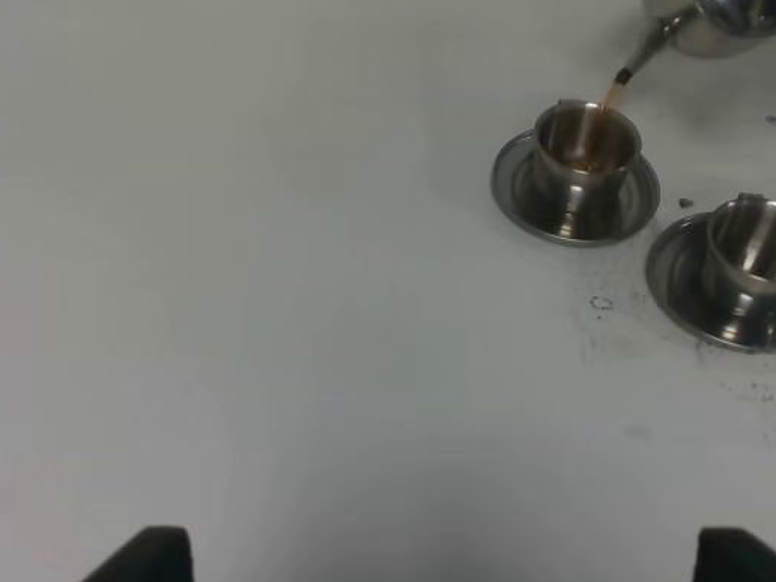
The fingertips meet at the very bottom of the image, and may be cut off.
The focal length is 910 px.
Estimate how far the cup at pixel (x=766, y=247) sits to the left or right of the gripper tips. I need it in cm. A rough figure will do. 17 to the right
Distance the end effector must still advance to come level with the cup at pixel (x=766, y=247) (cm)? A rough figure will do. 34
